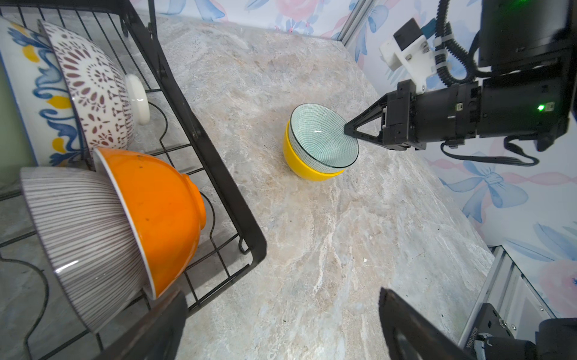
### Suppose a camera move to centre the white striped bowl at <75, 206> is too small. Which side of centre will the white striped bowl at <75, 206> still be on, right or left?
Left.

### If the orange bowl at <161, 199> gets towed away from the middle of the image, which side goes first, left or right?
Left.

